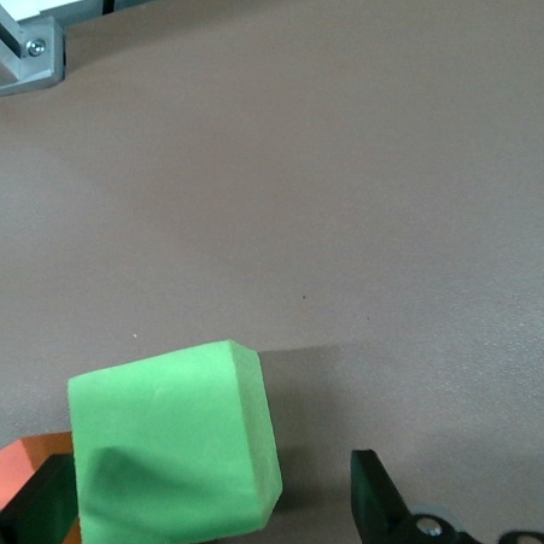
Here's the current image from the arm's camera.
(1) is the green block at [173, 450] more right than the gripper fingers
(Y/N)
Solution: N
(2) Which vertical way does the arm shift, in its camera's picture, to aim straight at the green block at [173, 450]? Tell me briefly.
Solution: Up, in the camera frame.
